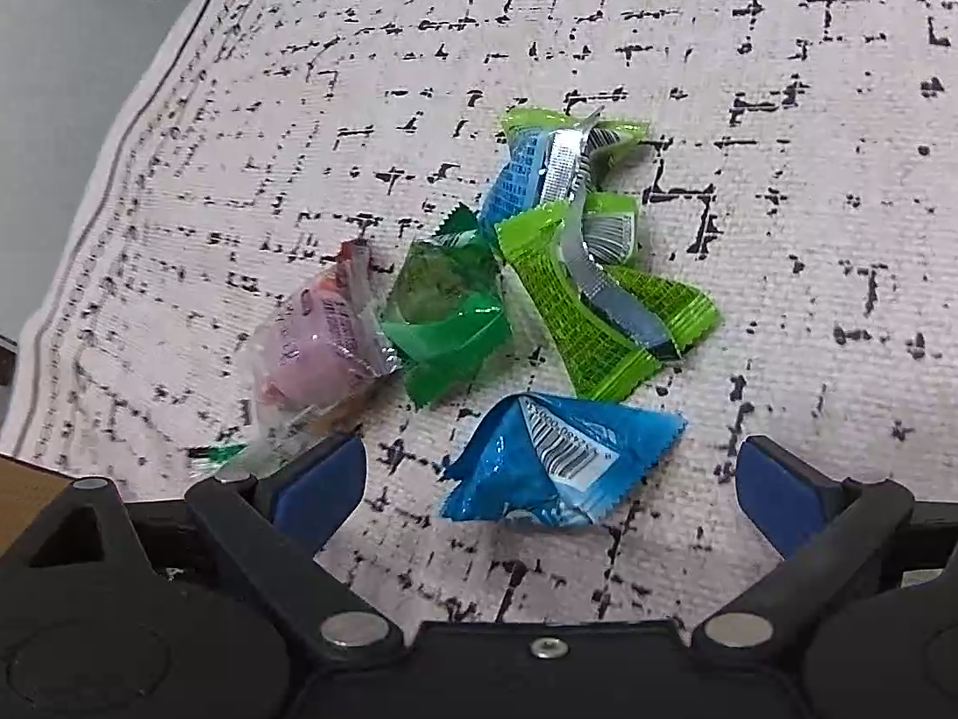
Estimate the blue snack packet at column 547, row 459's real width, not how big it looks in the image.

1.2 inches

